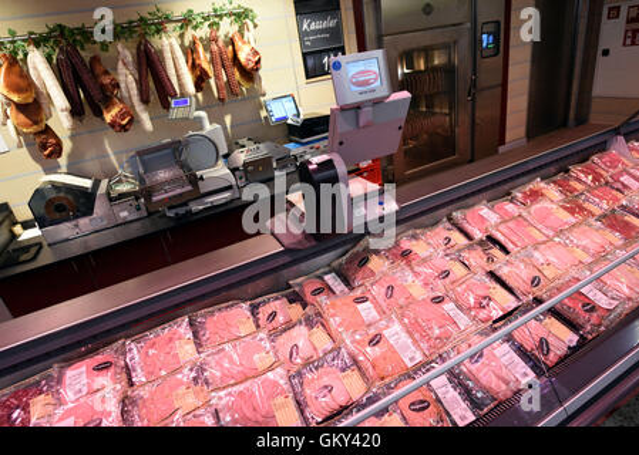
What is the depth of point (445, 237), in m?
2.008
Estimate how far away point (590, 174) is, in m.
2.387
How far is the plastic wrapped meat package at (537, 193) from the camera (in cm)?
224.7
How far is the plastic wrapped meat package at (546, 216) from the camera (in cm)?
210.0
